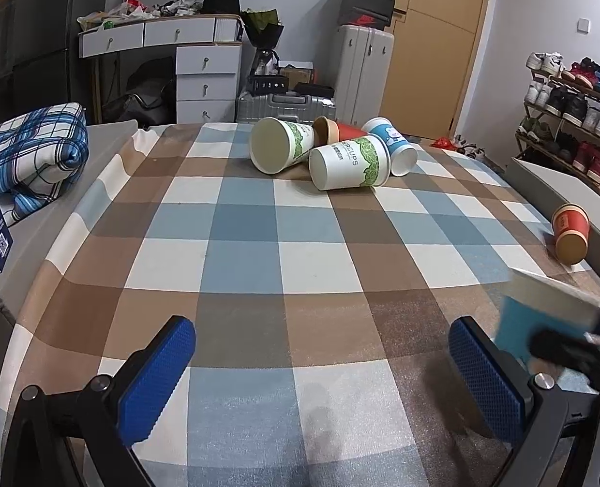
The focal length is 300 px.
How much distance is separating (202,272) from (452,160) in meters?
0.543

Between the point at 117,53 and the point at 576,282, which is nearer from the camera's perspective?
the point at 576,282

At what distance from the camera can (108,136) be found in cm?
33.0

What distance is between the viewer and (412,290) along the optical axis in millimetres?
238

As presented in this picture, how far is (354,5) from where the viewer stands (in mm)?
1232

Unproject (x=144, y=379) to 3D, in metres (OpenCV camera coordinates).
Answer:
(-0.046, 0.039, 0.072)

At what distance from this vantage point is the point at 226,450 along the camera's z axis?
4.97 inches

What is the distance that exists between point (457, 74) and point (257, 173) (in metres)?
2.288

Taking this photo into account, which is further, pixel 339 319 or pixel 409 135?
pixel 409 135

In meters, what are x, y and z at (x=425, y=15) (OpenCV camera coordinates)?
(0.859, -1.632, 1.523)

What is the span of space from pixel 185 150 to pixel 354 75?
4.340 ft

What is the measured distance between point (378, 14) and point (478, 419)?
5.978 ft

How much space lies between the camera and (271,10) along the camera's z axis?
1.243 metres

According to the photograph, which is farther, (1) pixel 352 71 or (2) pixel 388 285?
(1) pixel 352 71

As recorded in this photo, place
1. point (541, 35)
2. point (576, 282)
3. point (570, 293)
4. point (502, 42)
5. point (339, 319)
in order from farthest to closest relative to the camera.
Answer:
point (502, 42), point (541, 35), point (576, 282), point (339, 319), point (570, 293)

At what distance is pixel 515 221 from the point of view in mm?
372

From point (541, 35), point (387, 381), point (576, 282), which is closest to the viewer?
point (387, 381)

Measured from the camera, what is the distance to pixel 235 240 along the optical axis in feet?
0.863

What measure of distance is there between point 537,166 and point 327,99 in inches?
40.57

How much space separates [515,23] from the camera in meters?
1.274

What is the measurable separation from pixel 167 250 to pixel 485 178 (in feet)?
1.847

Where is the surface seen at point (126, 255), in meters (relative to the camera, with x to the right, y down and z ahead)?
(-0.151, 0.011, 0.229)

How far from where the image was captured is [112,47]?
1075 mm
